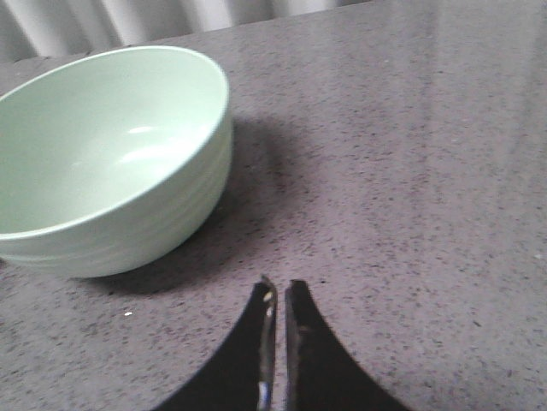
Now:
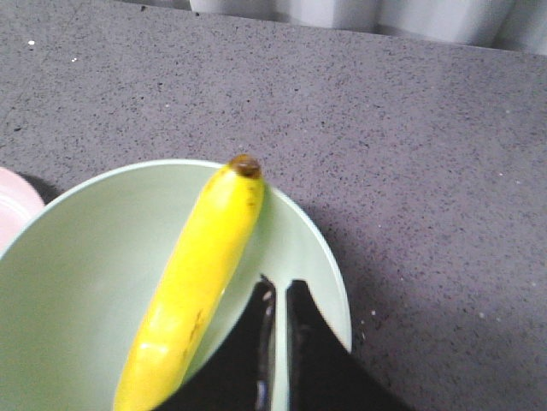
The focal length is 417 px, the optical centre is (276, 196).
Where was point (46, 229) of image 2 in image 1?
[6, 115]
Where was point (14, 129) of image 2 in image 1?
out of view
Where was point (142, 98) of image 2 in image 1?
hidden
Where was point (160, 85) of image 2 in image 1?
hidden
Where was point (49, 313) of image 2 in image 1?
[14, 184]
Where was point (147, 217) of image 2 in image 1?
[88, 114]
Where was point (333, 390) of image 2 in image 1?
on the gripper
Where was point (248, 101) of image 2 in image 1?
hidden
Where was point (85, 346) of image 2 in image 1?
[47, 212]
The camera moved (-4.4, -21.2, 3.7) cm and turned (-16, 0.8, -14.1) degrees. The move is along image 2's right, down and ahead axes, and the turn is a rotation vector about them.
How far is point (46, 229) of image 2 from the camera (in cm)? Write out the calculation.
Same point in image 1: (6, 115)
Lens distortion: small
Corrected for the turn = (6, 115) rotated by (16, -0.8, 14.1) degrees = (10, -94)
Parallax in y = -94 - 229 = -323 px
Pixels from centre = -94 - 196 = -290 px
Depth = (focal length · move down - pixels from centre · move ahead) / parallax = (417 · (-21.2) - (-290) · 3.7) / (-323) = (-8840.4 - (-1073)) / (-323) = -7767.4 / (-323) = 24.0 cm
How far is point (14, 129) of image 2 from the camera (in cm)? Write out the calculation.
Same point in image 1: out of view, so can't triangulate
Estimated depth ≈ 38.7 cm
